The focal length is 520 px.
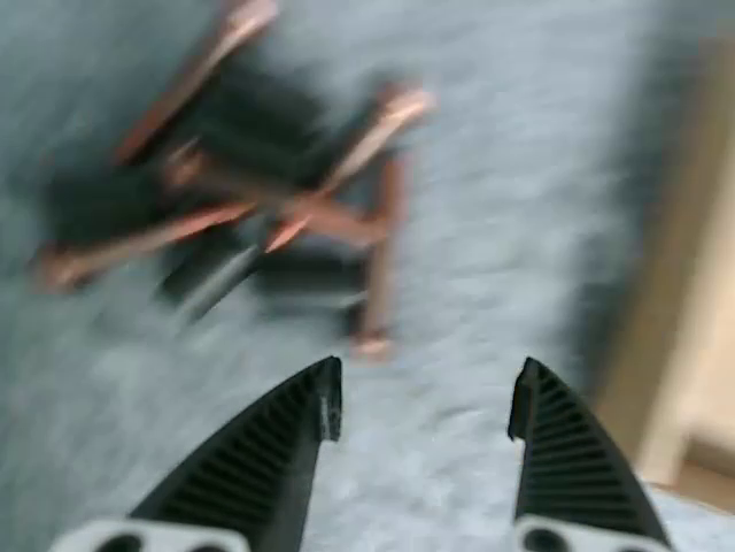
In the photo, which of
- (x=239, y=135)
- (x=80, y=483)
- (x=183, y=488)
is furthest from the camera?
(x=80, y=483)

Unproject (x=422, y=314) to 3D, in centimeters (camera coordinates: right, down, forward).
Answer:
(1.4, 1.4, 18.5)

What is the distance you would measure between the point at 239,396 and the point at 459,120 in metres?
0.12

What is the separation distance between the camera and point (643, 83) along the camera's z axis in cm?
18.2

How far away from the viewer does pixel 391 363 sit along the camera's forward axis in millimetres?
186

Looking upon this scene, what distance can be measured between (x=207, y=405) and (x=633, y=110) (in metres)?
0.18

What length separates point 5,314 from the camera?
0.584 ft

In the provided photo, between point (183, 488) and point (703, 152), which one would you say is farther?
point (703, 152)

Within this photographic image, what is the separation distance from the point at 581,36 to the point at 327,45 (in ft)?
0.29

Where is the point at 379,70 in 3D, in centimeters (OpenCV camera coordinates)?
(-0.1, -7.0, 17.8)

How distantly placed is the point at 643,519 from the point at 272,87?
5.83 inches

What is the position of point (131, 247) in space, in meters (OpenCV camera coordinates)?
(-0.083, -0.010, 0.173)

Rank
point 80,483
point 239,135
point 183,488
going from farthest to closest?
point 80,483, point 239,135, point 183,488

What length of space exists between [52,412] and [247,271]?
8.4cm

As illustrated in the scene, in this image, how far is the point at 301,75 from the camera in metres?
0.18

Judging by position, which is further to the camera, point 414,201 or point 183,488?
point 414,201

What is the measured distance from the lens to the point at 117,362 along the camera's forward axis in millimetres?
181

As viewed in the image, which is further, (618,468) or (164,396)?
(164,396)

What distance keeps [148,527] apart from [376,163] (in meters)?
0.13

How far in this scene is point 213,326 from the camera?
0.595 feet

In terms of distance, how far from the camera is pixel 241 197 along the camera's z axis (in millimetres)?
170

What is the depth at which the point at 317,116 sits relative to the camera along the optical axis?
164 millimetres

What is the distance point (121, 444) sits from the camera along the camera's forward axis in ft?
0.60
